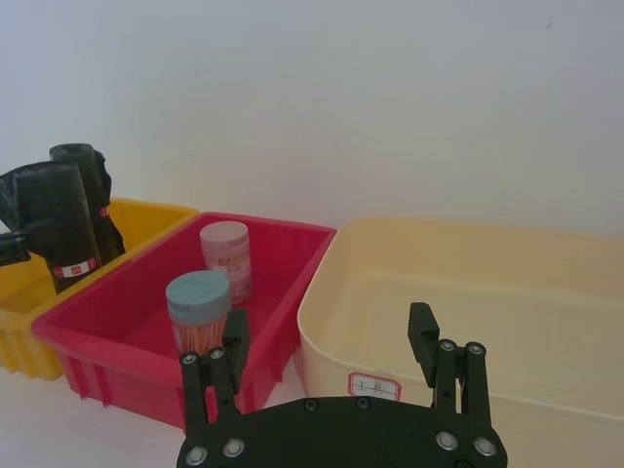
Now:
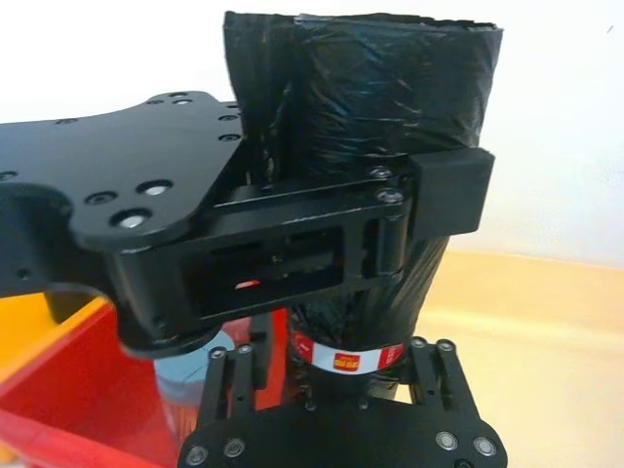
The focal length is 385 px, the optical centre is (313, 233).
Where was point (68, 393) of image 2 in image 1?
[98, 327]
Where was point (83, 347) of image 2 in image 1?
[109, 291]
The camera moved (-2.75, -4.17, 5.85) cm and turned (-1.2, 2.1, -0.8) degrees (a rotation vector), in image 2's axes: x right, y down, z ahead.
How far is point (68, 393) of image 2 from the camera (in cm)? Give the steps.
Same point in image 1: (98, 327)
Lens distortion: small
Without the rotation = (98, 327) rotated by (1.2, -2.1, 0.8) degrees = (79, 317)
Disparity in y = 317 - 393 = -76 px
Pixels from centre = 317 - 233 = 84 px
Depth = (focal length × move down - pixels from centre × move ahead) / disparity = (385 × (-4.17) - 84 × 5.85) / (-76) = (-1605.45 - 491.4) / (-76) = -2096.85 / (-76) = 27.6 cm
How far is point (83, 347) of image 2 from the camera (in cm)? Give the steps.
Same point in image 1: (109, 291)
Lens distortion: small
Without the rotation = (109, 291) rotated by (1.2, -2.1, 0.8) degrees = (90, 281)
Disparity in y = 281 - 347 = -66 px
Pixels from centre = 281 - 233 = 48 px
Depth = (focal length × move down - pixels from centre × move ahead) / disparity = (385 × (-4.17) - 48 × 5.85) / (-66) = (-1605.45 - 280.8) / (-66) = -1886.25 / (-66) = 28.6 cm
